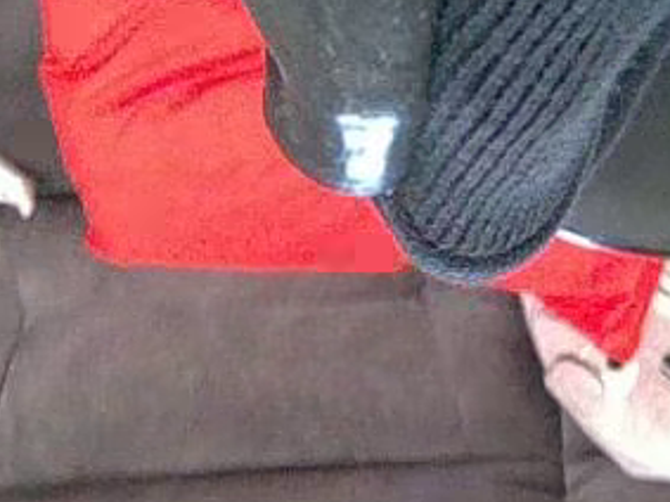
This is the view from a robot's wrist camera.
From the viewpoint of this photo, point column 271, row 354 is 37.9 in away.
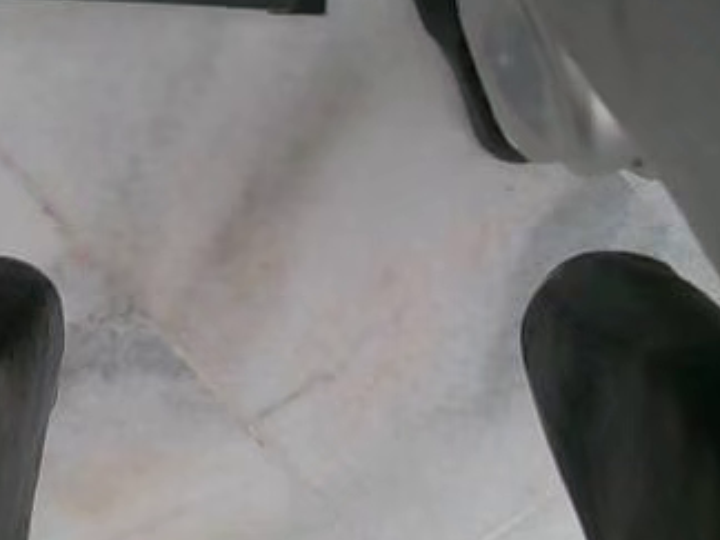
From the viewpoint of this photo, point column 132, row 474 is 25.9 in away.
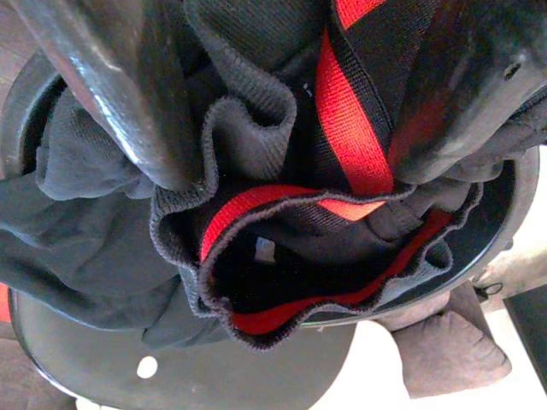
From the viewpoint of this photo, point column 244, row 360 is 15.2 in away.
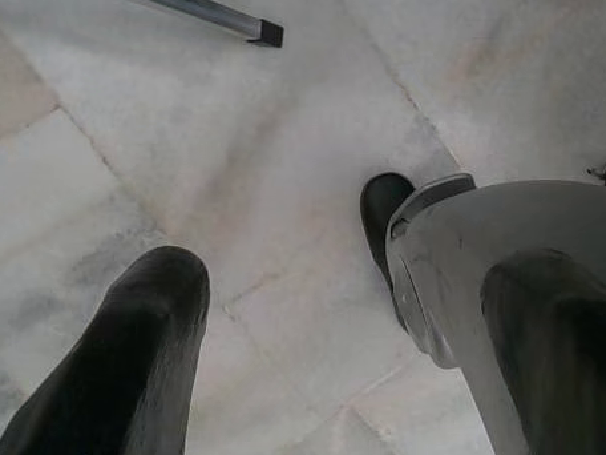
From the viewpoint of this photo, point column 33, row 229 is 24.8 in away.
